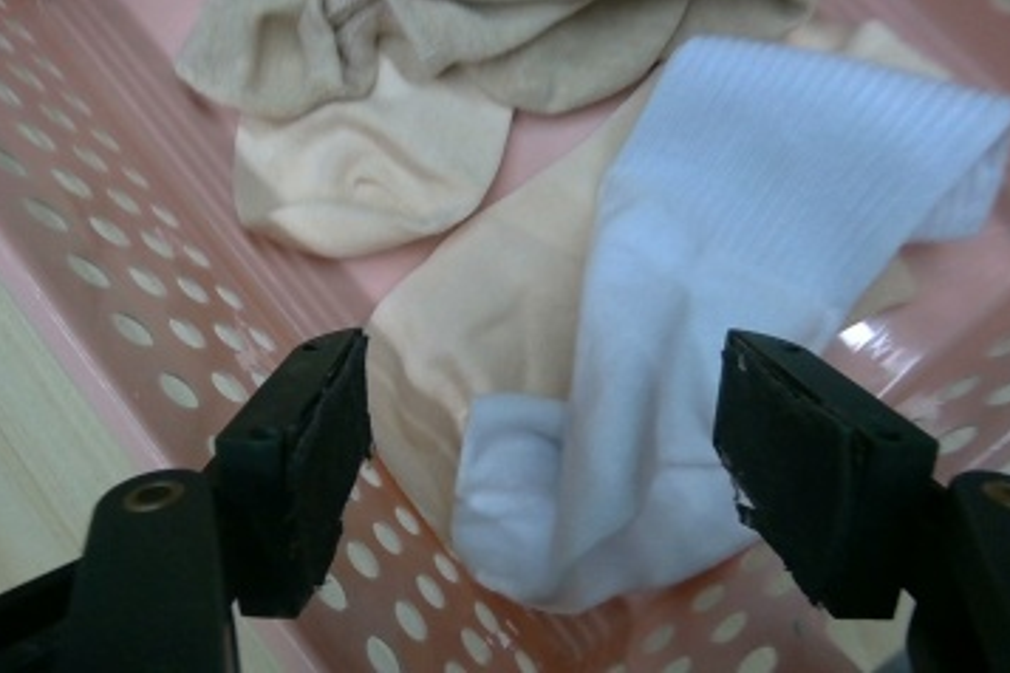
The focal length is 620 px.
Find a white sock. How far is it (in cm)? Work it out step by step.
Position in the image: (807, 156)
Edge pixels: (558, 609), (869, 66)
Size in the image = √((869 - 558)² + (609 - 66)²) = 626 px
Physical size ≈ 14.2 cm
Distance = focal length · physical size / size in the image = 620 · 14.2 / 626 = 14.1 cm
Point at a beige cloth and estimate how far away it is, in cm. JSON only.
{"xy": [473, 326], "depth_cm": 16.1}
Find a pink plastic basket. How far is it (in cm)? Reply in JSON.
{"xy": [69, 148], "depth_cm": 14.8}
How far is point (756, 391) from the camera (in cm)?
8.7
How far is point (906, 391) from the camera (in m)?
0.157
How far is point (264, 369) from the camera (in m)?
0.152
